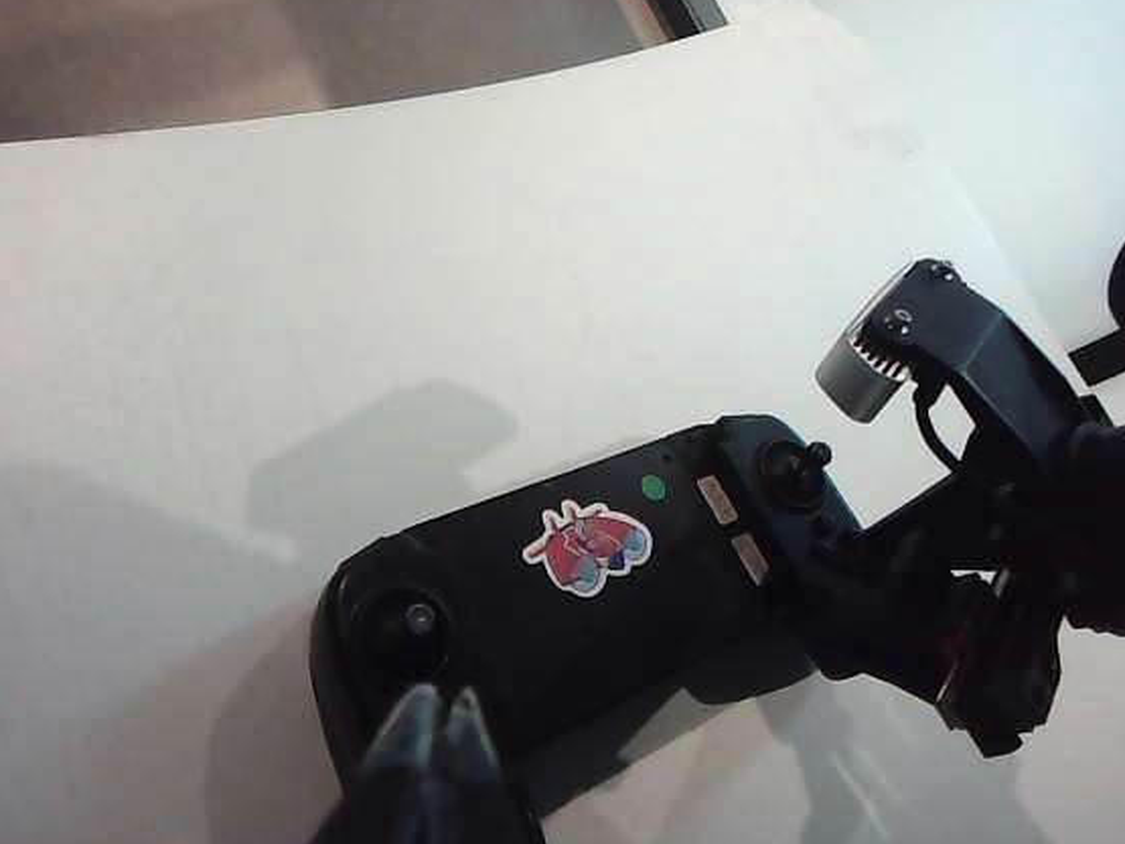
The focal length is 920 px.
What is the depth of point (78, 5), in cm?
126.1
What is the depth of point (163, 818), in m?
0.268
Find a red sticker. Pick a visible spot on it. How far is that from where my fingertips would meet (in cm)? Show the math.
Where the fingertips would meet: pixel (439, 733), depth ≈ 9.5 cm
Red sticker: pixel (586, 544), depth ≈ 33.2 cm
Ahead = object depth − fingertip depth = 33.2 − 9.5 = 23.7 cm
Right of the fingertips ≈ 3.0 cm
Down from the fingertips ≈ 2.7 cm
Distance = √(ahead² + right² + down²) = √(23.7² + 3.0² + 2.7²) = 24.0 cm
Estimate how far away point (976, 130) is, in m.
1.246
